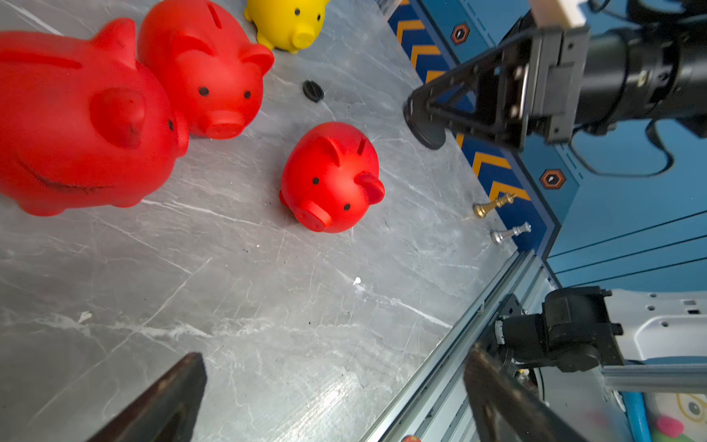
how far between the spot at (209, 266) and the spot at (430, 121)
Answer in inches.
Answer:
~8.7 inches
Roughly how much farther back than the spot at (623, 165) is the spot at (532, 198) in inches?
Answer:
~4.4 inches
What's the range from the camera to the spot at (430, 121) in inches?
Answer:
~8.0 inches
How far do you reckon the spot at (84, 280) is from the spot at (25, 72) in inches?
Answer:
~5.1 inches
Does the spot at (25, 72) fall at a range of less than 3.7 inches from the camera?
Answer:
No
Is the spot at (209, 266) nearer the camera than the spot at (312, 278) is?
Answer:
Yes
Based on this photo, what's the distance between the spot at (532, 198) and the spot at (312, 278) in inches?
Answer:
~23.8 inches
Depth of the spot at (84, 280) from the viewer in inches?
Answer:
~7.4 inches
